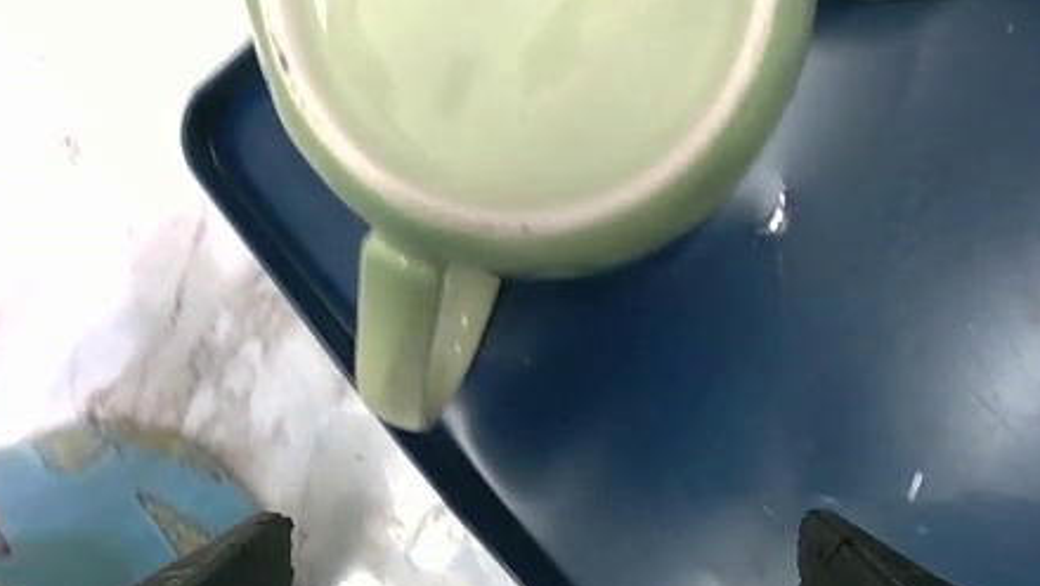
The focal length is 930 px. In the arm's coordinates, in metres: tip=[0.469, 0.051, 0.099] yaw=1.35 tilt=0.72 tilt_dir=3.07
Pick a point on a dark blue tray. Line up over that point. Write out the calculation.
Dark blue tray: at (1034, 315)
Where the gripper would land: (597, 444)
Gap right in the image ≈ 0.100 m
Gap up in the image ≈ 0.031 m
Image right, in the arm's axes = (cos(yaw), sin(yaw)) = (cos(1.35), sin(1.35)) = (0.219, 0.976)
Image up, in the arm's axes = (-sin(yaw), cos(yaw)) = (-0.976, 0.219)
Move = gap right × image right + gap up × image up = 0.100 × (0.219, 0.976) + 0.031 × (-0.976, 0.219) = (-0.008, 0.104) m
Goal = tip + move = (0.469, 0.051) + (-0.008, 0.104) = (0.461, 0.155) m
Distance to move = √((-0.008)² + 0.104²) = 0.104 m
Lined up to begin with (within 0.02 m)? 0.104 ≥ 0.02, so no
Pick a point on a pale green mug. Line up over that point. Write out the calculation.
Pale green mug: at (535, 46)
Where the gripper would land: (597, 444)
Gap right in the image ≈ 0.002 m
Gap up in the image ≈ 0.072 m
Image right, in the arm's axes = (cos(yaw), sin(yaw)) = (cos(1.35), sin(1.35)) = (0.219, 0.976)
Image up, in the arm's axes = (-sin(yaw), cos(yaw)) = (-0.976, 0.219)
Move = gap right × image right + gap up × image up = 0.002 × (0.219, 0.976) + 0.072 × (-0.976, 0.219) = (-0.070, 0.018) m
Goal = tip + move = (0.469, 0.051) + (-0.070, 0.018) = (0.399, 0.069) m
Distance to move = √((-0.070)² + 0.018²) = 0.072 m
Lined up to begin with (within 0.02 m)? 0.072 ≥ 0.02, so no
